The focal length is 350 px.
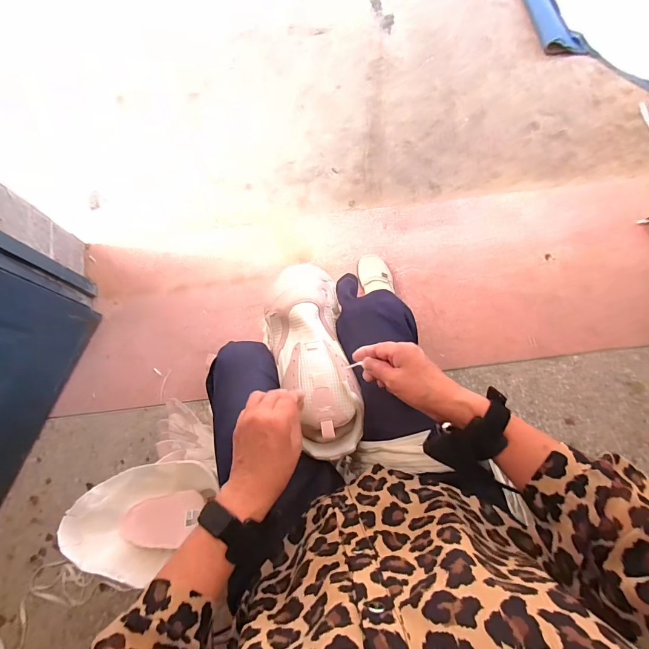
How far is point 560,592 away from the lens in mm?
222

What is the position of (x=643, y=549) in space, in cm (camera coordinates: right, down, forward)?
(23.2, 16.4, 25.6)

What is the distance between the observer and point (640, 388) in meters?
0.906

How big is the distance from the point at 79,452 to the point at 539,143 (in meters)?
1.634

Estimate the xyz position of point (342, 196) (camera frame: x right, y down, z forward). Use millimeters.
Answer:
(58, -400, 1098)

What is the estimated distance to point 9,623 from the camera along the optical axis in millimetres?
786

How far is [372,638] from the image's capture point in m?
0.207

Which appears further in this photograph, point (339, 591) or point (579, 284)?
point (579, 284)

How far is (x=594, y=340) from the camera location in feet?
3.122

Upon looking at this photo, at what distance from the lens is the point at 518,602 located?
8.11 inches

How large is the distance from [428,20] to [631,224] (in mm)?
1047

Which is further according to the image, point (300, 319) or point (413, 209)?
point (413, 209)

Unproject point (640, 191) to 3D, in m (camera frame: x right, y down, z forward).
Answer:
(0.967, -0.408, 1.075)

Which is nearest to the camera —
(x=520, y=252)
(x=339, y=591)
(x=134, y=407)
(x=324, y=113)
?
(x=339, y=591)

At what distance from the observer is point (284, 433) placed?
34.9cm

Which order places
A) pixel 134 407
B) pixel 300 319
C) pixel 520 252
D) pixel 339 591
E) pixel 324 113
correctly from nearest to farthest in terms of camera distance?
pixel 339 591, pixel 300 319, pixel 134 407, pixel 520 252, pixel 324 113

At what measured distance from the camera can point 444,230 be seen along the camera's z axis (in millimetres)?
1038

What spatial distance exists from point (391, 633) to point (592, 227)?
1.210m

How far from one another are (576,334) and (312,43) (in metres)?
1.346

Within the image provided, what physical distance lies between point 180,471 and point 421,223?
888 millimetres

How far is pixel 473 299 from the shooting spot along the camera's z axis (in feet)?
3.210

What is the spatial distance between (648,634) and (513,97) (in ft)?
4.777

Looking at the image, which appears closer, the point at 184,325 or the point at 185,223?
the point at 184,325
